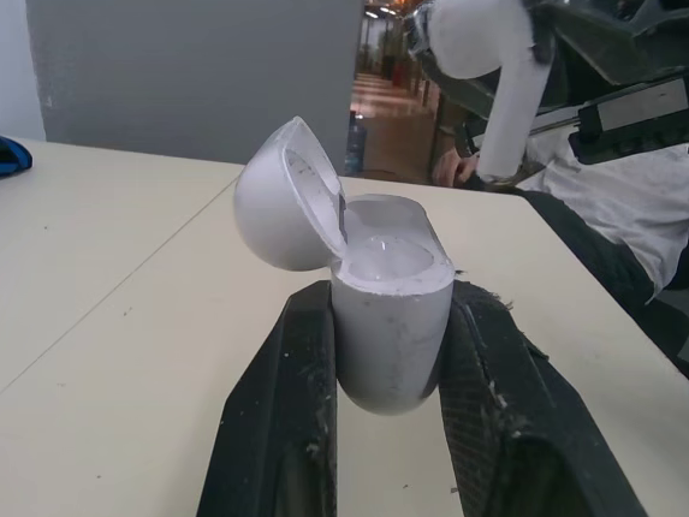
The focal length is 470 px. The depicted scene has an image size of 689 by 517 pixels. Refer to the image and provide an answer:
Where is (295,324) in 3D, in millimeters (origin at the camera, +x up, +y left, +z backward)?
(-10, 8, -75)

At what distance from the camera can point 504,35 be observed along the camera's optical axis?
7.2cm

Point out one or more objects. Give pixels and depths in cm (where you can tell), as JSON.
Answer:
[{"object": "table", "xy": [69, 278]}, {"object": "earbud case", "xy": [385, 326], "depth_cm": 7.4}]

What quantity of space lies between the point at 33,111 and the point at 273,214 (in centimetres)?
83.6

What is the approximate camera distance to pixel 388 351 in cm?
7.6

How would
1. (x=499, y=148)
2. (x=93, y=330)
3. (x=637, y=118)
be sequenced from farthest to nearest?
(x=93, y=330)
(x=637, y=118)
(x=499, y=148)

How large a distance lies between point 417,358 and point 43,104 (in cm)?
85.9

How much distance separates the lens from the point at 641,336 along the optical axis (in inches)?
12.61

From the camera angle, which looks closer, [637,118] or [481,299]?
[481,299]

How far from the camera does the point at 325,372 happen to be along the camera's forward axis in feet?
0.217

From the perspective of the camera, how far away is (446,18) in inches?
3.04

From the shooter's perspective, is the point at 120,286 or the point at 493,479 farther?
the point at 120,286

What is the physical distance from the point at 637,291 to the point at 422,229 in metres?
1.026

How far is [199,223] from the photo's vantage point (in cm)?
43.3

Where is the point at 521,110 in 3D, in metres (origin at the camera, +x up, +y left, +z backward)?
(0.024, -0.029, -0.077)

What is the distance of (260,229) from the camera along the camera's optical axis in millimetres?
77

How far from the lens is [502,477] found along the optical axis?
0.205 ft

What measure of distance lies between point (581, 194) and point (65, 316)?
97.0 cm
